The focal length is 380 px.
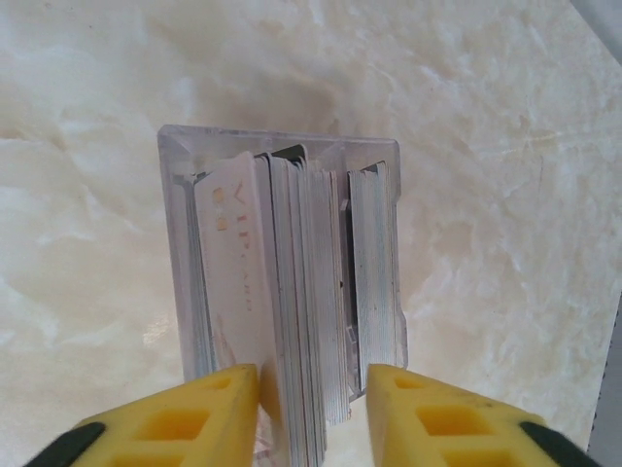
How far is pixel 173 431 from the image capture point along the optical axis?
72 millimetres

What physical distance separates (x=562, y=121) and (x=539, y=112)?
0.033 metres

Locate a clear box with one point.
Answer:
(283, 142)

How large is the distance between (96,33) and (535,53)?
0.961 ft

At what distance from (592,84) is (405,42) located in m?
0.217

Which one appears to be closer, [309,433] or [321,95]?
[309,433]

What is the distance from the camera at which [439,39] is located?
0.766 ft

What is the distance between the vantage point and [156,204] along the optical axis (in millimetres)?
159

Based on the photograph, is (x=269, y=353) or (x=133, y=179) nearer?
(x=269, y=353)

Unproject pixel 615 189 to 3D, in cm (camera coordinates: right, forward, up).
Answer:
(29.0, 35.9, 4.6)

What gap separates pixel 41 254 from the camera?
140 millimetres

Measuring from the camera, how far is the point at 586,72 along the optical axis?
1.053 ft

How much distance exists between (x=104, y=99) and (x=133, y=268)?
0.067m

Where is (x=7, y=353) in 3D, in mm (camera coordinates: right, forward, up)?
(-110, 137, -42)

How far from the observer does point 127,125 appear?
15.2 cm

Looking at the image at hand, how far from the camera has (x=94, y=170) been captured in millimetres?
147

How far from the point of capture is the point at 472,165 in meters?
0.255

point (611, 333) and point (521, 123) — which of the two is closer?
point (521, 123)
